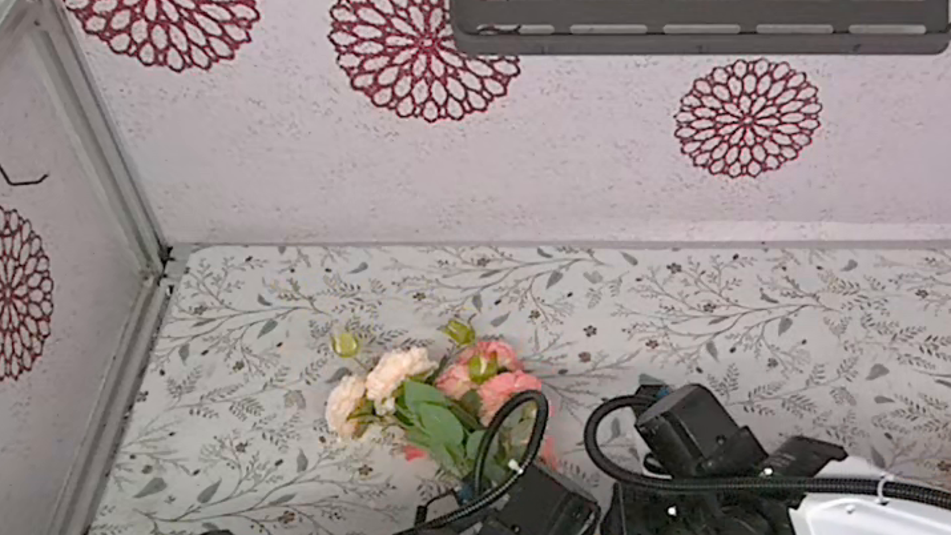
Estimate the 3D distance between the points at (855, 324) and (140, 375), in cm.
83.3
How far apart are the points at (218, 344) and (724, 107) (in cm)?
64.5
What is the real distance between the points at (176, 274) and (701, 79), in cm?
68.5
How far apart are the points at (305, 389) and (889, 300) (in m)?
0.692
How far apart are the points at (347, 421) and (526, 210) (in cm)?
37.8
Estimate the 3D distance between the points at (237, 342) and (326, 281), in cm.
12.9
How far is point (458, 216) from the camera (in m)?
1.250
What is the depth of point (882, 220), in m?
1.269
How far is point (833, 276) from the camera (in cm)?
121.6
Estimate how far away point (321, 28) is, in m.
1.049
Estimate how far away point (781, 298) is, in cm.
119.5
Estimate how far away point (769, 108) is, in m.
1.142
